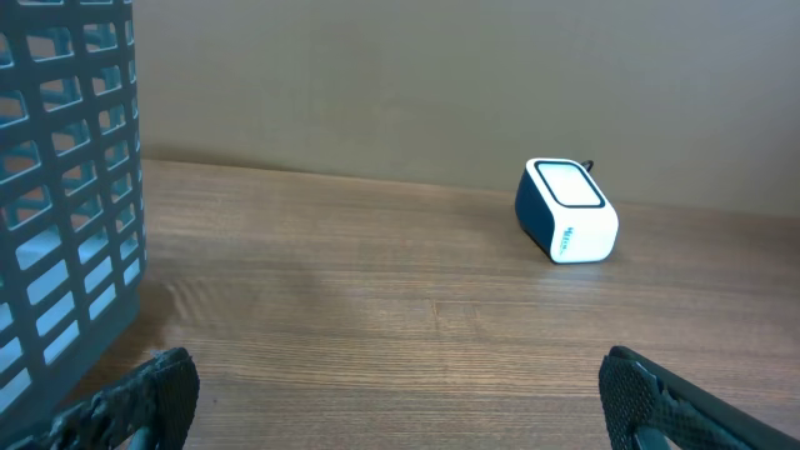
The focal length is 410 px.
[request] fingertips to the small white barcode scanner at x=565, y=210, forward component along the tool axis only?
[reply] Approximately 34.8 cm.
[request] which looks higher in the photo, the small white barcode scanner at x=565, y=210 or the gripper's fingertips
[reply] The small white barcode scanner at x=565, y=210.
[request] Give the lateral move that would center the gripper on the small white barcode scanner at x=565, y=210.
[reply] Right: 18.6 cm.
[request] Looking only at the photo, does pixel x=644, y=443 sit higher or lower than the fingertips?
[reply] Lower.
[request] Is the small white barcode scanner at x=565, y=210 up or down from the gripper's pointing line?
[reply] Down.
